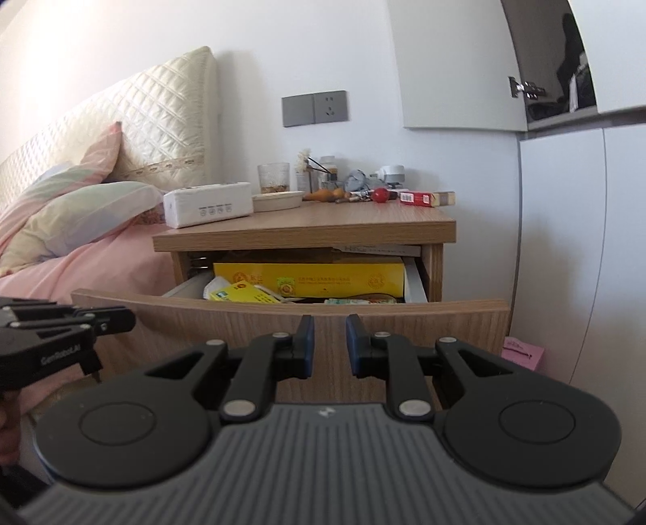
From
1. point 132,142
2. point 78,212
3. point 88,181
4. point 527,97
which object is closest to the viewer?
point 78,212

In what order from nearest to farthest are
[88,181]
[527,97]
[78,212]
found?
[78,212], [88,181], [527,97]

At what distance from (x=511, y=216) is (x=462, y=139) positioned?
0.840 ft

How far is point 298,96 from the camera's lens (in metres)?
0.735

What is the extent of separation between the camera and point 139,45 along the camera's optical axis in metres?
0.738

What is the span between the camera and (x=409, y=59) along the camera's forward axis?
0.647m

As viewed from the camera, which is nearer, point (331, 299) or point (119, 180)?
point (331, 299)

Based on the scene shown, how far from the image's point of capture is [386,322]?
0.479 ft

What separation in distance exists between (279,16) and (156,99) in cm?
42.7

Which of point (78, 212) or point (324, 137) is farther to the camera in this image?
point (324, 137)

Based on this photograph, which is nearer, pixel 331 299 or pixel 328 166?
pixel 331 299

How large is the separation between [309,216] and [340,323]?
291 mm

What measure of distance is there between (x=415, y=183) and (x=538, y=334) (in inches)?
20.33

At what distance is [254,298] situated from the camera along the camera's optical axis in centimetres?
33.5

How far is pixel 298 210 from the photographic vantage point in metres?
0.532

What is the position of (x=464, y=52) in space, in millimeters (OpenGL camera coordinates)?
(362, 524, -610)

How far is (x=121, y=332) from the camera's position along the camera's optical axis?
0.619 feet

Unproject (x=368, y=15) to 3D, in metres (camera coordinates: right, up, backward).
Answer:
(0.111, 0.656, -0.645)

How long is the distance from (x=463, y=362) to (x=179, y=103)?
0.833m

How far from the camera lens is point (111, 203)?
1.503ft

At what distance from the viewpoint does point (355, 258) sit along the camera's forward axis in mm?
426

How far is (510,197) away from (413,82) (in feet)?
1.328

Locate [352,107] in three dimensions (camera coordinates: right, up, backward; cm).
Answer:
(6.3, 37.3, -72.5)
